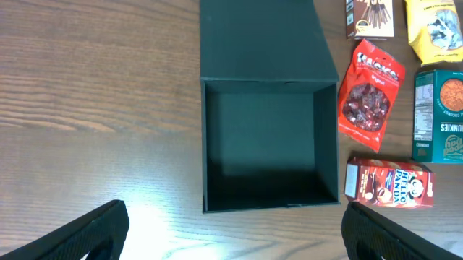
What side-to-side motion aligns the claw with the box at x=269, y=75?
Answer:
2.0 inches right
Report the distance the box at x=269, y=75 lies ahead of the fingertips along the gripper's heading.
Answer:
10.3 inches
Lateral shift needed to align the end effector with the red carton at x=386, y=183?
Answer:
10.1 inches right
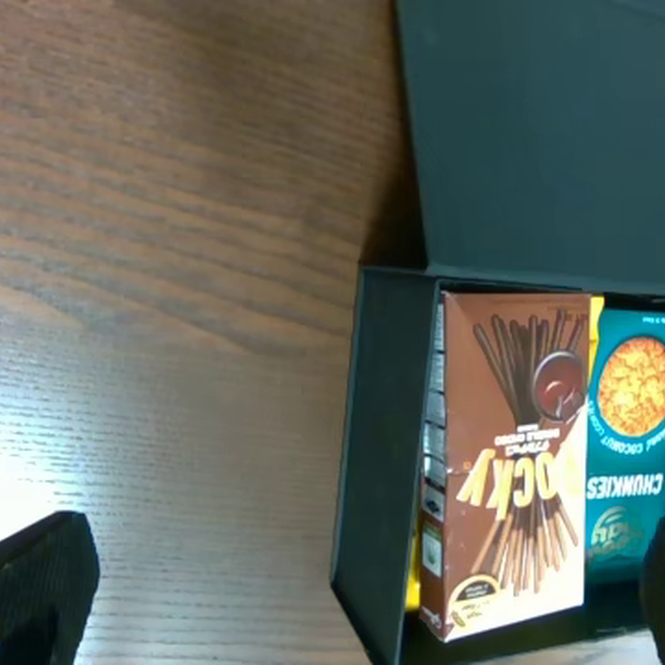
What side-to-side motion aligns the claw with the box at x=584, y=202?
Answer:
4.1 inches right
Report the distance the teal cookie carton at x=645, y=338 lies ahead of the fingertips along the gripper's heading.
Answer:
9.0 inches
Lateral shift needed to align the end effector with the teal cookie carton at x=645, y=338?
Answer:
6.2 inches right
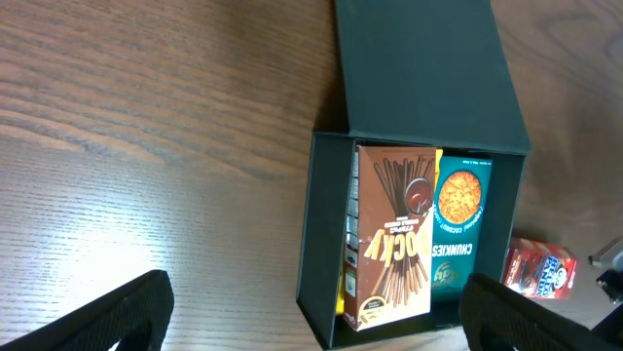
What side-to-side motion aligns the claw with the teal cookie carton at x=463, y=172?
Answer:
6.2 inches right
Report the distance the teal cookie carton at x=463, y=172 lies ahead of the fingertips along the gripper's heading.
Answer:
9.0 inches
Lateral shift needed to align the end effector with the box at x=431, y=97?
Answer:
4.1 inches right
